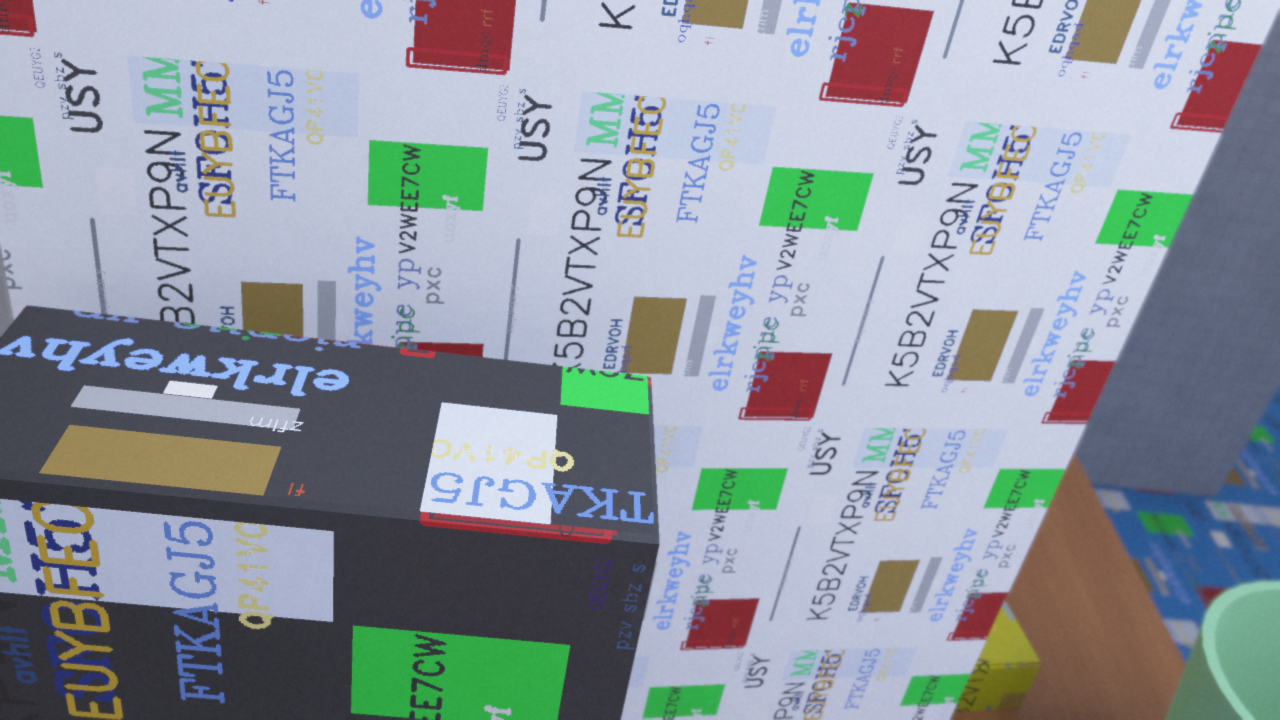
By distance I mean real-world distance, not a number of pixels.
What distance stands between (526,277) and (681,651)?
0.10m

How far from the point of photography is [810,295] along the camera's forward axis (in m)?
0.20

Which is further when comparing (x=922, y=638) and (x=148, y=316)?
(x=922, y=638)

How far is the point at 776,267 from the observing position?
0.645 feet

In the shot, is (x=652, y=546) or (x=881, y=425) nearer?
(x=652, y=546)

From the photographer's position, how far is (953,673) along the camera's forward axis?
27.2 centimetres

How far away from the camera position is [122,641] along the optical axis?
15.2 centimetres

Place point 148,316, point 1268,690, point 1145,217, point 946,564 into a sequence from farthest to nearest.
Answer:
point 1268,690, point 946,564, point 1145,217, point 148,316

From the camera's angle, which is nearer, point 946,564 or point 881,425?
point 881,425

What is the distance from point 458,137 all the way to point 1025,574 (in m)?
0.34

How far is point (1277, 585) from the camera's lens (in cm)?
31.4

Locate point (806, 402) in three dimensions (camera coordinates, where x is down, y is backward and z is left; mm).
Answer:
(8, -215, -31)

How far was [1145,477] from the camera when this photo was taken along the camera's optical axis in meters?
1.61

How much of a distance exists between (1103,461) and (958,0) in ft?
5.06

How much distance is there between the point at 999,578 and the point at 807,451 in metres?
0.06

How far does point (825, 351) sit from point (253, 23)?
4.30 inches

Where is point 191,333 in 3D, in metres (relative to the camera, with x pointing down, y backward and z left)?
(-0.004, -0.164, 0.063)

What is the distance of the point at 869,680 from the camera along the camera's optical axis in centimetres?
26.8

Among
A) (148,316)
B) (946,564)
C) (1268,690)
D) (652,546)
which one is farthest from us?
(1268,690)

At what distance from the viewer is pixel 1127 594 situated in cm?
44.2

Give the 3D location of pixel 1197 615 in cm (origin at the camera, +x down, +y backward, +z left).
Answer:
(31.3, -142.4, -68.3)

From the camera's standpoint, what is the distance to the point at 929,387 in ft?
0.72

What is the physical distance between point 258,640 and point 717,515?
0.10 meters
